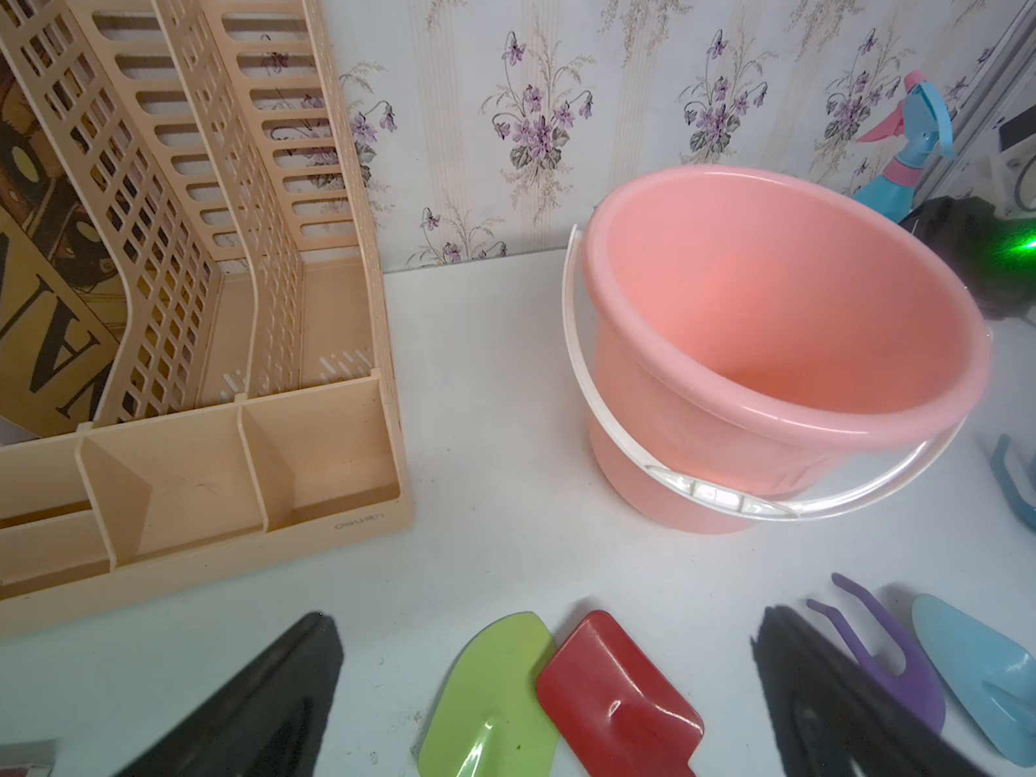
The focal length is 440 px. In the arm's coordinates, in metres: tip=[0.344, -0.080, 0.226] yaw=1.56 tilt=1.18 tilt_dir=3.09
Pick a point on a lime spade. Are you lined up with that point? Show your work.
Lime spade: at (487, 700)
Spot straight below the gripper: (524, 726)
Error right in the image ≈ -0.022 m
Error up in the image ≈ 0.012 m
Image right, in the arm's axes = (cos(yaw), sin(yaw)) = (cos(1.56), sin(1.56)) = (0.011, 1.000)
Image up, in the arm's axes = (-sin(yaw), cos(yaw)) = (-1.000, 0.011)
Move = error right · image right + error up · image up = -0.022 · (0.011, 1.000) + 0.012 · (-1.000, 0.011) = (-0.012, -0.022) m
Target = tip + move = (0.344, -0.080) + (-0.012, -0.022) = (0.332, -0.102) m
Distance to move = √((-0.012)² + (-0.022)²) = 0.025 m
Lined up (within 0.02 m)? 0.025 ≥ 0.02, so no
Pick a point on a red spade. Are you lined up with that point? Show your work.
Red spade: at (615, 700)
Spot straight below the gripper: (524, 726)
Error right in the image ≈ 0.054 m
Error up in the image ≈ 0.012 m
Image right, in the arm's axes = (cos(yaw), sin(yaw)) = (cos(1.56), sin(1.56)) = (0.011, 1.000)
Image up, in the arm's axes = (-sin(yaw), cos(yaw)) = (-1.000, 0.011)
Move = error right · image right + error up · image up = 0.054 · (0.011, 1.000) + 0.012 · (-1.000, 0.011) = (-0.011, 0.054) m
Target = tip + move = (0.344, -0.080) + (-0.011, 0.054) = (0.333, -0.026) m
Distance to move = √((-0.011)² + 0.054²) = 0.055 m
Lined up (within 0.02 m)? 0.055 ≥ 0.02, so no
